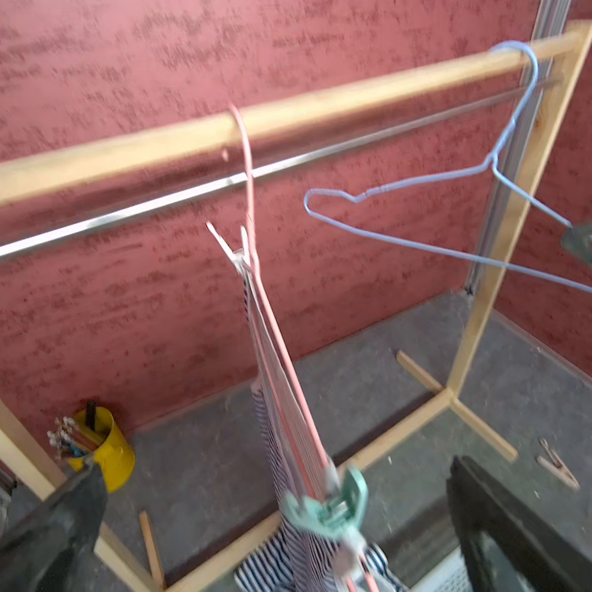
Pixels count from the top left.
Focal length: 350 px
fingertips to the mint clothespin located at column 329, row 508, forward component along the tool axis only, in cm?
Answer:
4.8 cm
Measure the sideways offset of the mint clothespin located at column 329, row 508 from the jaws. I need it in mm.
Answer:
27 mm to the right
